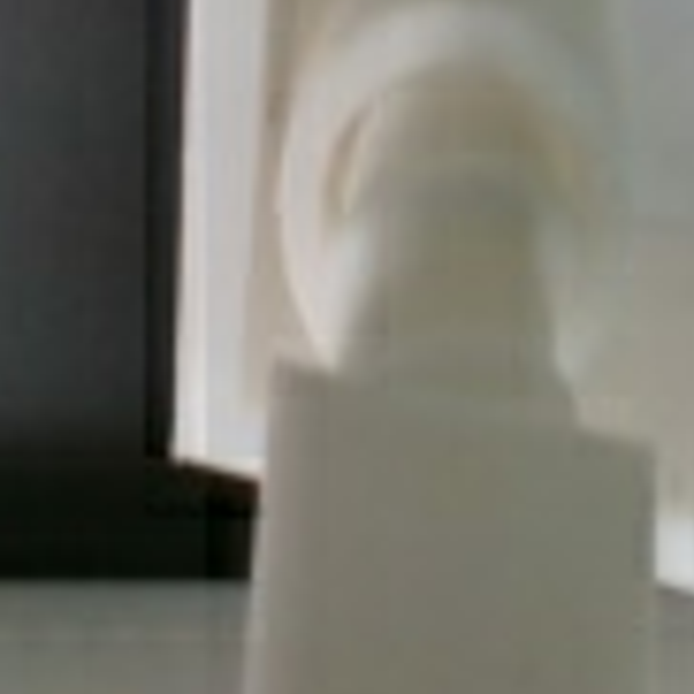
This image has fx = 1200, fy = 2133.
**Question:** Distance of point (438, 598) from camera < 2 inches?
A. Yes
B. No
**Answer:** B

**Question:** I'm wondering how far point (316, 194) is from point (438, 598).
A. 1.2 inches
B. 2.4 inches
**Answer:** A

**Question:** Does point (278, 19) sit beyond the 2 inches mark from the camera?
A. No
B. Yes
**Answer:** B

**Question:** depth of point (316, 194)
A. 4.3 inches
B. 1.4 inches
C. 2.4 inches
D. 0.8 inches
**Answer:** A

